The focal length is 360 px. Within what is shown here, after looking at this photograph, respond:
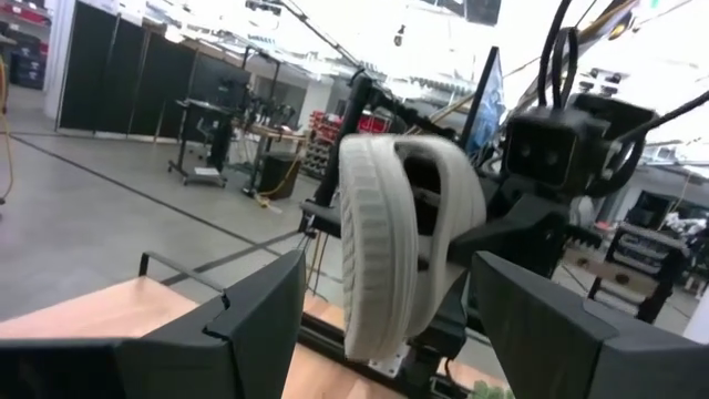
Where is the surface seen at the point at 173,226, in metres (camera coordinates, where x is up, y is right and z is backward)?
(-0.196, -1.516, -2.934)

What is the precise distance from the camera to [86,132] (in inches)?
174.73

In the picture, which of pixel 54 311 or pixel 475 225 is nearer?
pixel 475 225

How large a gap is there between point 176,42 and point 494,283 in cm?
584.3

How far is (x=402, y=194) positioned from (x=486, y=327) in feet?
0.192

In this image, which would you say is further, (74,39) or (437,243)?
(74,39)

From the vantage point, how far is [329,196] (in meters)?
1.069

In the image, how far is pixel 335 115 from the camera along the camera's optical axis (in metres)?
5.283

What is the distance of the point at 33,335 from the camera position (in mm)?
298

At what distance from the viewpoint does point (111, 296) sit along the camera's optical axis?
0.381 meters

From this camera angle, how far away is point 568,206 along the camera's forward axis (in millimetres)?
220

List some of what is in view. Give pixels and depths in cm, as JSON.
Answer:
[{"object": "slide", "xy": [404, 244], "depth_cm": 13.7}]

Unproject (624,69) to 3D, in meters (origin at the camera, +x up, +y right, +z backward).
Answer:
(1.474, 2.945, -3.914)

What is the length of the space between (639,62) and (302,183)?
4.366 meters

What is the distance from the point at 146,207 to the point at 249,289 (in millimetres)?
3543

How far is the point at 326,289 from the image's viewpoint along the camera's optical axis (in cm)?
273.7

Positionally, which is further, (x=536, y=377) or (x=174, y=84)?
(x=174, y=84)

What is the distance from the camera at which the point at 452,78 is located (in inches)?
193.27
